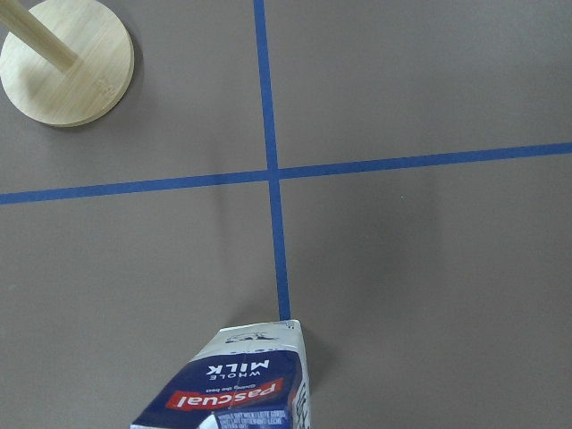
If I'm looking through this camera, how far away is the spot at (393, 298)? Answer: about 37.7 cm
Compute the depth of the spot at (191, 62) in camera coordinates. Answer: about 39.8 cm
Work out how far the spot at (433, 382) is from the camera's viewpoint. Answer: about 37.1 cm
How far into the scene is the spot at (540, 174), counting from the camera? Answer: about 38.2 cm
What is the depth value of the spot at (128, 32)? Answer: about 40.2 cm
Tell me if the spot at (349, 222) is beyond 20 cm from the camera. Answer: yes
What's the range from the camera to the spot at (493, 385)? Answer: about 36.9 cm
